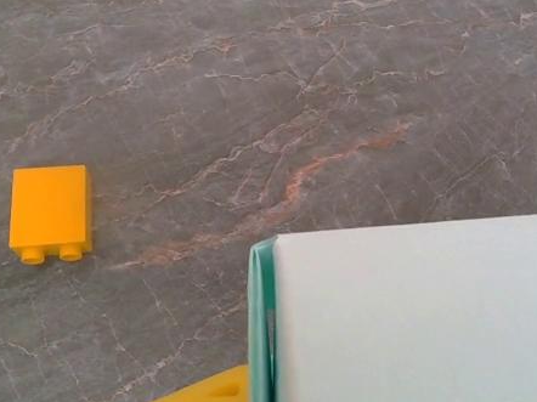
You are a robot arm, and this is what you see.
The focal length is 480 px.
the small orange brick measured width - 0.034 m
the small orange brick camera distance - 0.211 m
